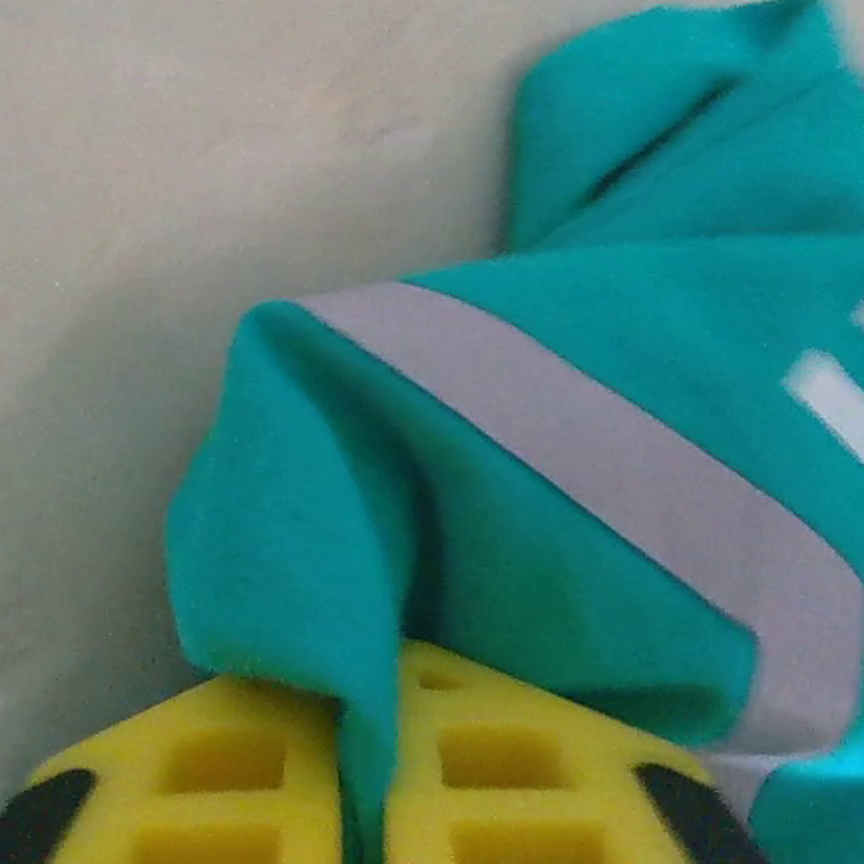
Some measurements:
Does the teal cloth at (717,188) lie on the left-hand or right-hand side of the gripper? Right.
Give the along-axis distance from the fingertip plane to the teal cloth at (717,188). Approx. 0.051 m.
